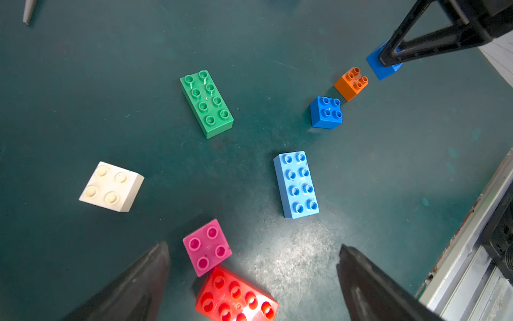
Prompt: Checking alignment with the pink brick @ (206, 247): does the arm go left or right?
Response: The pink brick @ (206, 247)? left.

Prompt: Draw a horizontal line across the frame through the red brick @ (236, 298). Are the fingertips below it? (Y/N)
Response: N.

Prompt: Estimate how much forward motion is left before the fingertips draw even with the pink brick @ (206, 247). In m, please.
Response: Approximately 0.039 m.

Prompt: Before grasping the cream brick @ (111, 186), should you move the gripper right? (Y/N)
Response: N.

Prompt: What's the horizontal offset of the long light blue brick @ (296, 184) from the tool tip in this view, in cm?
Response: Best guess: 4.4 cm right.

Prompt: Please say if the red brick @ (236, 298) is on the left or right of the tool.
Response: Going by the photo, left.

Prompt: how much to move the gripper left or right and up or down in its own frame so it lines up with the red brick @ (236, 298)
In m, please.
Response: To center the red brick @ (236, 298) on the tool axis, the gripper moves 0.015 m left and 0.069 m down.

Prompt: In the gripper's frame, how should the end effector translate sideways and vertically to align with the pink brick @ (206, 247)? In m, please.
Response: It's 0.040 m left and 0.043 m down in the gripper's frame.

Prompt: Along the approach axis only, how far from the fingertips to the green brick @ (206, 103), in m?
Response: 0.123 m forward.

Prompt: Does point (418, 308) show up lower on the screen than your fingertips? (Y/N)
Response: Y.

